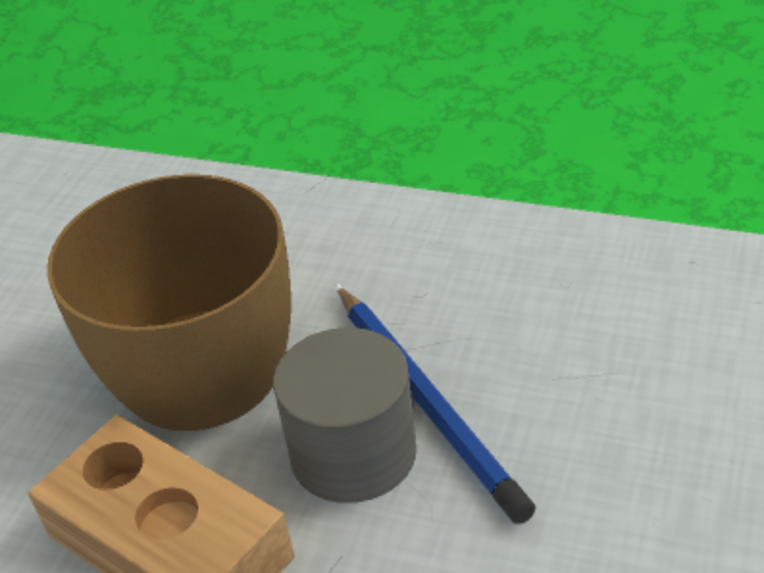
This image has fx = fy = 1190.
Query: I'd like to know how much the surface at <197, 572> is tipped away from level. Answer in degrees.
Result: 0 deg.
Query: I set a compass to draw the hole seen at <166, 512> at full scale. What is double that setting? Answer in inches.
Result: 0.8 inches.
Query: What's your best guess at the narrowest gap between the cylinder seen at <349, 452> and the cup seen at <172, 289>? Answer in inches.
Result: 0.5 inches.
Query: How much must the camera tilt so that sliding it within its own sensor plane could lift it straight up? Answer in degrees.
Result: 42 deg.
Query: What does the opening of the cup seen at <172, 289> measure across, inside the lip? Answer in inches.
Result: 3.1 inches.
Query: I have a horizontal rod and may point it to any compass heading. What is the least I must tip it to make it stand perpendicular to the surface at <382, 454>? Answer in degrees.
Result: 0 deg.
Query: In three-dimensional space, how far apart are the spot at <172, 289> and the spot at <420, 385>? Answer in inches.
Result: 4.3 inches.
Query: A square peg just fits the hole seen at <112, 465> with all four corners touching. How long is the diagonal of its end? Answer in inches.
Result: 0.8 inches.
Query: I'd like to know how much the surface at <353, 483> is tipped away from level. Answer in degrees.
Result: 90 deg.
